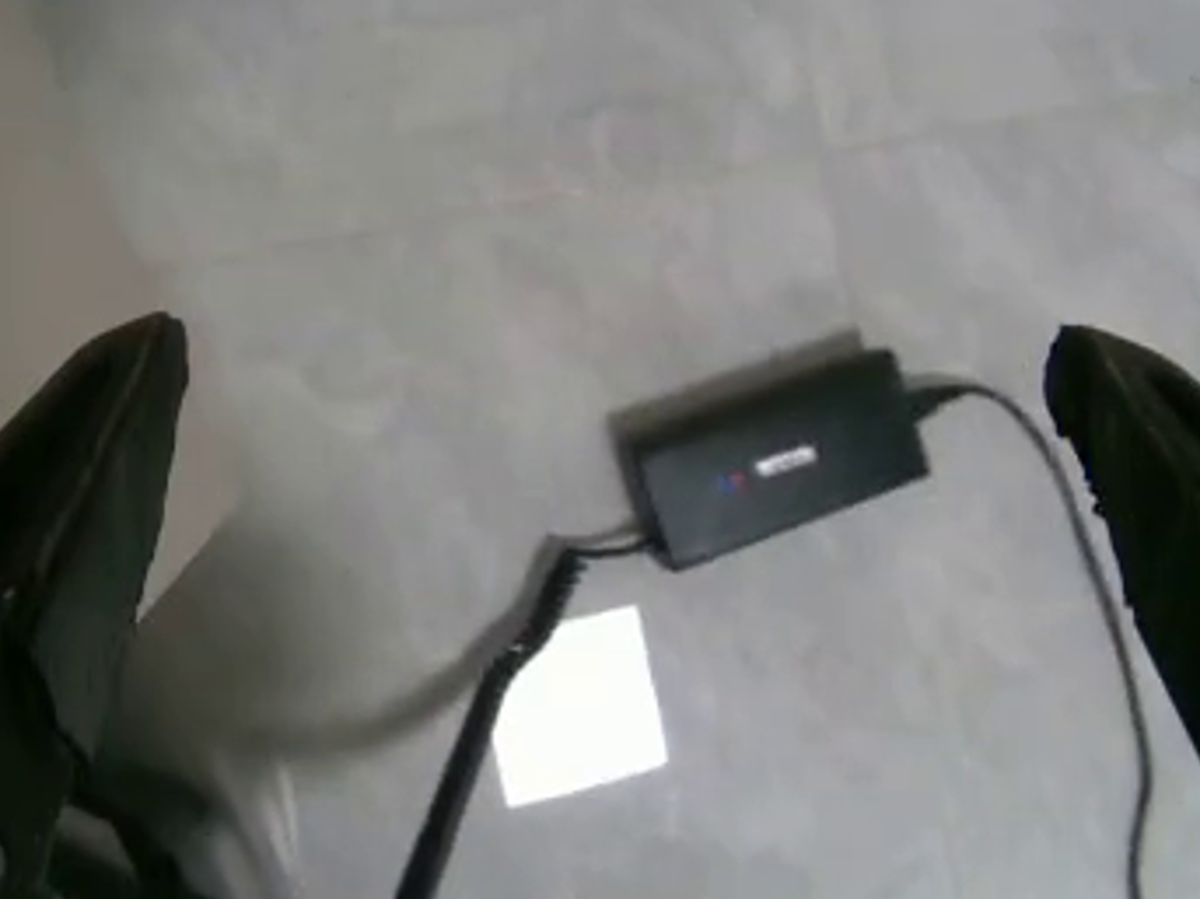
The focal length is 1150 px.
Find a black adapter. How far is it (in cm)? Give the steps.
Pixel: (774, 452)
Edge pixels: (636, 498), (908, 407)
Size in the image = √((908 - 636)² + (498 - 407)²) = 287 px
Real size ≈ 20.3 cm
Distance = focal length × real size / size in the image = 1150 × 20.3 / 287 = 81.3 cm
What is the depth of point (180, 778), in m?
0.771
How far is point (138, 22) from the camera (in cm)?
74.8
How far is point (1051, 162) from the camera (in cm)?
86.6
